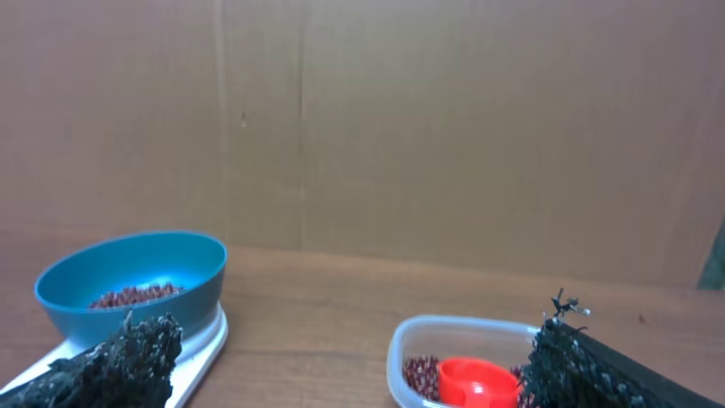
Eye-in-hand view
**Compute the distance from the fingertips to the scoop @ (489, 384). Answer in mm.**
The gap from the gripper tips to the scoop @ (489, 384) is around 276 mm.

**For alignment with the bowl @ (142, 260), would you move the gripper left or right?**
In this image, the bowl @ (142, 260) sits on the gripper's left.

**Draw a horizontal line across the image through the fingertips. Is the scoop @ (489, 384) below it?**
Yes.

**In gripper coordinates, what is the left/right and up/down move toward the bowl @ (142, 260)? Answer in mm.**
The in-plane displacement from the gripper axis to the bowl @ (142, 260) amounts to 263 mm left and 174 mm down.

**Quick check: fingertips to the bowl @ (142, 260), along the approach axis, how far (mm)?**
The axial distance from the jaws to the bowl @ (142, 260) is 297 mm.

